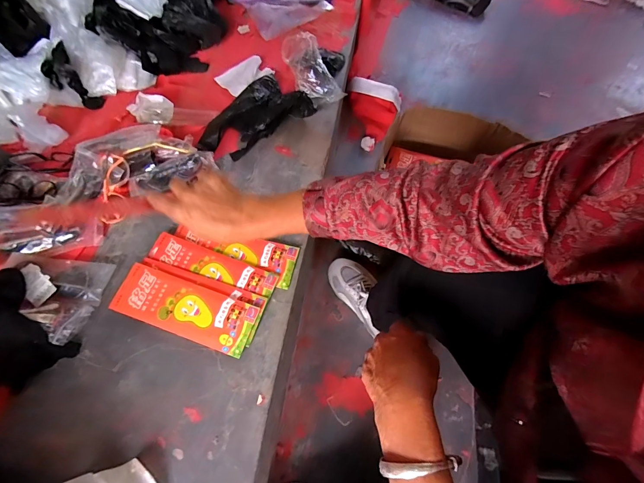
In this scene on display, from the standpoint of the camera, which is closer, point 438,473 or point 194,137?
point 438,473

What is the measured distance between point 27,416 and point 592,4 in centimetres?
271.7

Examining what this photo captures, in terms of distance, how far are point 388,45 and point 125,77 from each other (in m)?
0.974

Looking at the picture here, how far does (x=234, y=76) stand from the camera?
0.867 m

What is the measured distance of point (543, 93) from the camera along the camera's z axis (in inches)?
47.52

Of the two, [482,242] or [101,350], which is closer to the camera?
[482,242]

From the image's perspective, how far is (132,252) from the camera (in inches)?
24.48

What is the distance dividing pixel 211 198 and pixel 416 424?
309 mm

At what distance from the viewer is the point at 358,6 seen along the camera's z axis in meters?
1.074

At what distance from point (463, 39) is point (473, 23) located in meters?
0.183

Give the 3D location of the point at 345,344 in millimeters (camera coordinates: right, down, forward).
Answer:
(55, 236, 731)

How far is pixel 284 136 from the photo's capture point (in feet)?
2.555

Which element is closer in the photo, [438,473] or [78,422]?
[438,473]

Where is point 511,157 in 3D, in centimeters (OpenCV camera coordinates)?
(15.4, -6.9, 25.9)

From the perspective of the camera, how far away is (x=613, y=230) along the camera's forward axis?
18.0 centimetres

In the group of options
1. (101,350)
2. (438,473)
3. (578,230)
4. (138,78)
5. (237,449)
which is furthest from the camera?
(138,78)

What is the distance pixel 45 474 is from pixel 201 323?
0.281 m

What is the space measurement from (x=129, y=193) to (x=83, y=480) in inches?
19.35

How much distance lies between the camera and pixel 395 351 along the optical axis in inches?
11.76

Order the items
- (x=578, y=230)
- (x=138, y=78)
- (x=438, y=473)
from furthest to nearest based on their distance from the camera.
(x=138, y=78)
(x=438, y=473)
(x=578, y=230)

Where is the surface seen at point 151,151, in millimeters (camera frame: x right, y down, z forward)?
(-372, -196, 699)

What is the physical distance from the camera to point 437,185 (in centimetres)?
31.3

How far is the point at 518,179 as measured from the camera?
0.243m
